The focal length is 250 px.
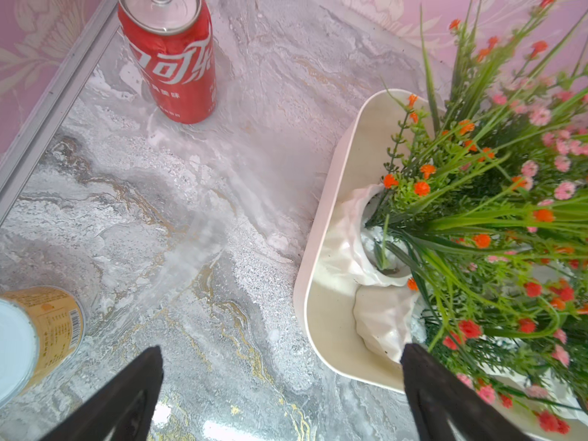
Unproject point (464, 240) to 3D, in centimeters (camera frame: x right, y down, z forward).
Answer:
(11.0, 1.2, 16.5)

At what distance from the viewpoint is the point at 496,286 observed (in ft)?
0.580

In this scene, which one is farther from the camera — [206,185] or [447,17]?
[447,17]

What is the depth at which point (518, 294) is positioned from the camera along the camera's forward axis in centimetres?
17.4

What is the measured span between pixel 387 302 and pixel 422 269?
5.7 cm

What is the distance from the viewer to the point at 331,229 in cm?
23.2

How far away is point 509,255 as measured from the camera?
0.154m

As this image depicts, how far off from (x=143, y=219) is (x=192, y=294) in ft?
0.286

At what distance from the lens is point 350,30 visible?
33.8 centimetres

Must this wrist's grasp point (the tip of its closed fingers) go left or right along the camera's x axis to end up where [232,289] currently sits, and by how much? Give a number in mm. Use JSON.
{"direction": "left", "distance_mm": 61}

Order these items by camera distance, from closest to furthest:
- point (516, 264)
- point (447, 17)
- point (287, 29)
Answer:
1. point (516, 264)
2. point (287, 29)
3. point (447, 17)

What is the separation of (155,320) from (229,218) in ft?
0.387

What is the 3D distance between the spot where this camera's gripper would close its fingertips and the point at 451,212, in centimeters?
14.4

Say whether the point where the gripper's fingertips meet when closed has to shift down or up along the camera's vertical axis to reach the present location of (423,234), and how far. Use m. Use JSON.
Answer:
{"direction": "up", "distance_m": 0.040}

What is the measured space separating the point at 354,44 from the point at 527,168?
265mm

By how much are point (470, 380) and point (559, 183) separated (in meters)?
0.132

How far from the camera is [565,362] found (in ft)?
0.474

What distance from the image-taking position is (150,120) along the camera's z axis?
0.849 feet

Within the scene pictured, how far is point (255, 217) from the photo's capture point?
274mm

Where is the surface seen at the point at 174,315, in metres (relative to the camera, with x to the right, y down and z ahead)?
(-0.119, 0.089, 0.242)

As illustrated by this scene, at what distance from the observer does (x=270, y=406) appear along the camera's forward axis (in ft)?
0.834

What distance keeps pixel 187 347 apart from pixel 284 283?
114 mm

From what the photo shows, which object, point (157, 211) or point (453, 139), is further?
point (157, 211)

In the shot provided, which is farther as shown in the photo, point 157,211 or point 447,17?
point 447,17

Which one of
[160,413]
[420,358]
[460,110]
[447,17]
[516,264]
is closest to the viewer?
[420,358]

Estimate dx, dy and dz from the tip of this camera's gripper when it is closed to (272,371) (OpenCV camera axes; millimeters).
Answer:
(-19, 98, 163)

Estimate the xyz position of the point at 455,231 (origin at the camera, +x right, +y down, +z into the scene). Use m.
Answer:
(0.103, 0.007, 0.164)
